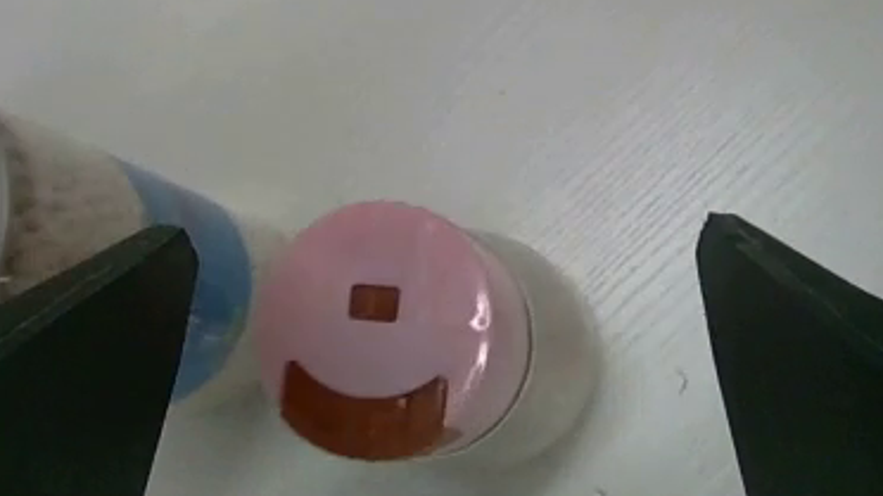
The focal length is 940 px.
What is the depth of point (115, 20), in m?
0.337
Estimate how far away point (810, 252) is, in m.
0.262
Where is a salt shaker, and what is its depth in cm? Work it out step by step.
Pixel: (418, 338)
Edges: (422, 456), (431, 212)
Size in the image = sqrt((431 - 422)^2 + (456 - 212)^2) = 244 px
Actual size: about 4.1 cm
Distance = focal length * actual size / size in the image = 940 * 4.1 / 244 = 15.8 cm
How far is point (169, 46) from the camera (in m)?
0.328
